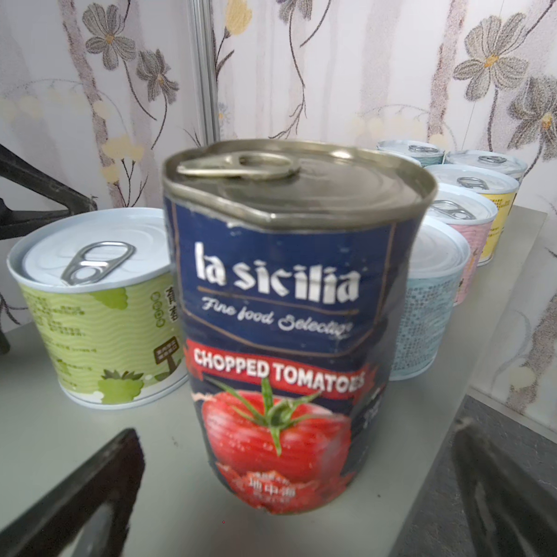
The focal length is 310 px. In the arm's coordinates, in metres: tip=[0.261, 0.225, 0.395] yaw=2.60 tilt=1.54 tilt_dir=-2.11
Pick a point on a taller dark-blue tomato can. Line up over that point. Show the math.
Taller dark-blue tomato can: at (283, 327)
Spot straight below the gripper: (293, 447)
Offset right in the image ≈ -0.004 m
Offset up in the image ≈ 0.000 m
Image right, in the arm's axes = (cos(yaw), sin(yaw)) = (cos(2.60), sin(2.60)) = (-0.857, 0.516)
Image up, in the arm's axes = (-sin(yaw), cos(yaw)) = (-0.516, -0.857)
Move = offset right × image right + offset up × image up = -0.004 × (-0.857, 0.516) + 0.000 × (-0.516, -0.857) = (0.003, -0.002) m
New position = tip + move = (0.261, 0.225) + (0.003, -0.002) = (0.264, 0.223) m
Distance to move = √(0.003² + (-0.002)²) = 0.004 m
Already lined up (within 0.02 m)? 0.004 < 0.02, so yes
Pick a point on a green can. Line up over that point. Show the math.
Green can: at (95, 314)
Spot straight below the gripper: (293, 447)
Offset right in the image ≈ -0.075 m
Offset up in the image ≈ 0.039 m
Image right, in the arm's axes = (cos(yaw), sin(yaw)) = (cos(2.60), sin(2.60)) = (-0.857, 0.516)
Image up, in the arm's axes = (-sin(yaw), cos(yaw)) = (-0.516, -0.857)
Move = offset right × image right + offset up × image up = -0.075 × (-0.857, 0.516) + 0.039 × (-0.516, -0.857) = (0.044, -0.072) m
New position = tip + move = (0.261, 0.225) + (0.044, -0.072) = (0.305, 0.153) m
Distance to move = √(0.044² + (-0.072)²) = 0.084 m
Already lined up (within 0.02 m)? 0.084 ≥ 0.02, so no
